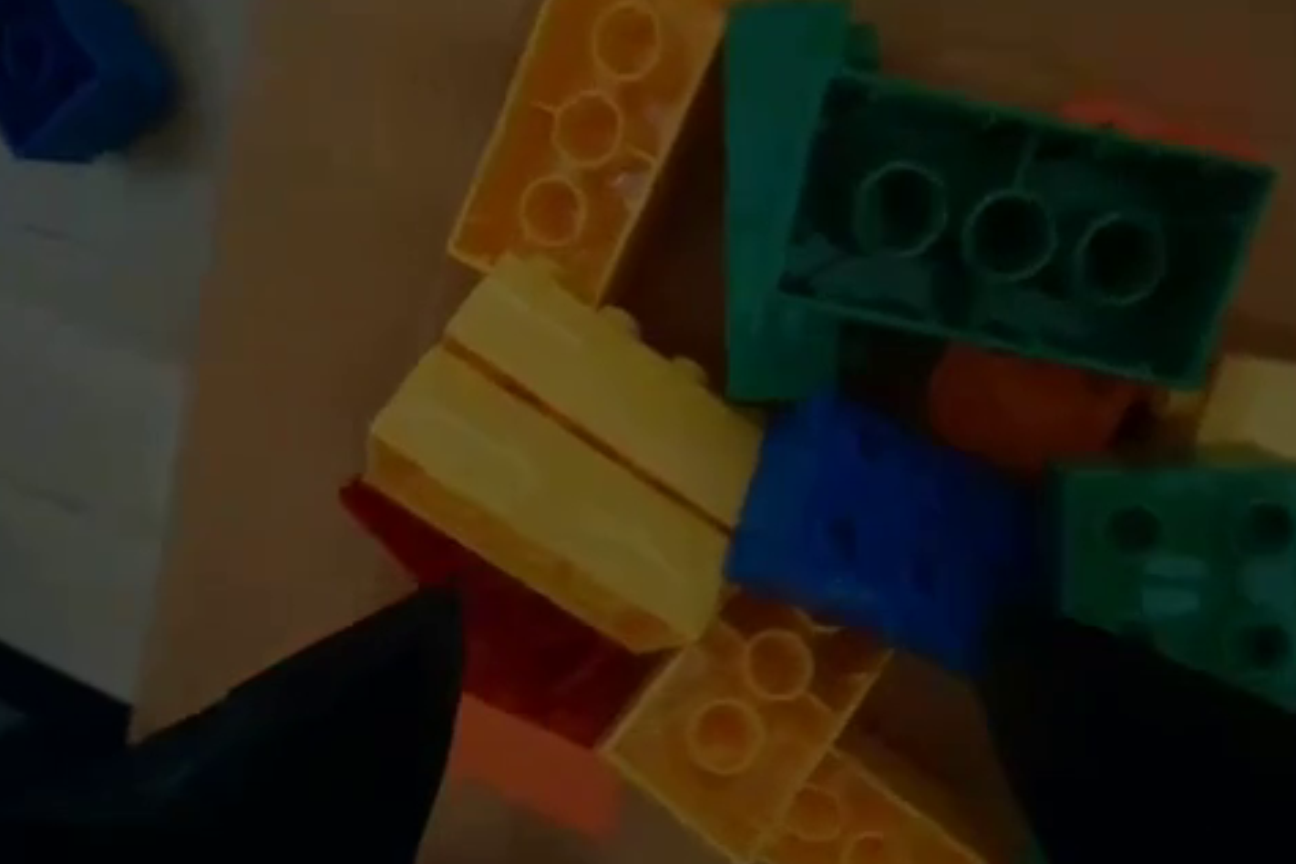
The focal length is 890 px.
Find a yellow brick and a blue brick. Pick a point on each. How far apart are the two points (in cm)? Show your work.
Yellow brick: at (482, 466), depth ≈ 15.0 cm
Blue brick: at (884, 534), depth ≈ 14.6 cm
Difference across the image ≈ 6.8 cm
Depth difference = 15.0 - 14.6 = 0.4 cm
Distance = sqrt(difference across the image^2 + depth difference^2) = sqrt(6.8^2 + 0.4^2) = 6.8 cm
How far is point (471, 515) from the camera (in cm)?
15.4
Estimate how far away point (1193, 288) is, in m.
0.13
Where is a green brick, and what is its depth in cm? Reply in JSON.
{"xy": [1179, 531], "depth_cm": 12.9}
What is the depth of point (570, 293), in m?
0.17
